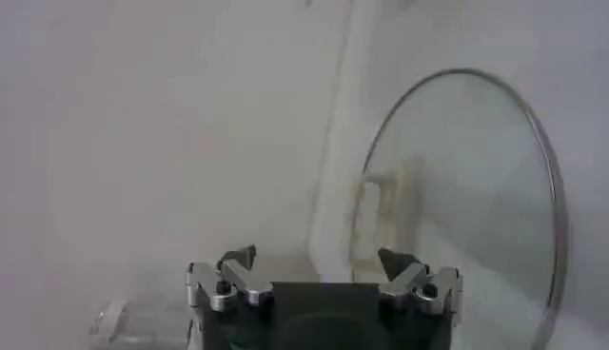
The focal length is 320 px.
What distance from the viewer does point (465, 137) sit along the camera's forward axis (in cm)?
25.5

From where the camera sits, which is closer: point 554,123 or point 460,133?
point 554,123

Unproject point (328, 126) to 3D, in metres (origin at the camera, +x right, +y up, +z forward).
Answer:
(0.049, 0.109, 0.657)

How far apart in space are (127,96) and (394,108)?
51.0cm

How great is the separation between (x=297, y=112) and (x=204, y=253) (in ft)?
1.176

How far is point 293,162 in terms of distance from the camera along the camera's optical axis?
664mm

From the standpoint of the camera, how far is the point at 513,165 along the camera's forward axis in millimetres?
210

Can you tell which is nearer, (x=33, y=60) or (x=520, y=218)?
(x=520, y=218)

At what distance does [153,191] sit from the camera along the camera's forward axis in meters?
0.636

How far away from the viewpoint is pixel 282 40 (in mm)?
621

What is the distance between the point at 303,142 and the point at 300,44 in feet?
0.641

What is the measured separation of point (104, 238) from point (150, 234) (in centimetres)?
9.2

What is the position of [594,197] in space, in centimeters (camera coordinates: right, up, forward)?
(15.1, -1.0, 16.3)

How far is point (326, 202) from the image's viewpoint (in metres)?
0.601

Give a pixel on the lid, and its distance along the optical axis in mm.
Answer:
(476, 190), 239 mm

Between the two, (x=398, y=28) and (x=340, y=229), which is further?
(x=340, y=229)

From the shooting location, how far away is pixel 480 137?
24.1cm

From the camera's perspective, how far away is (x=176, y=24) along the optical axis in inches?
23.17
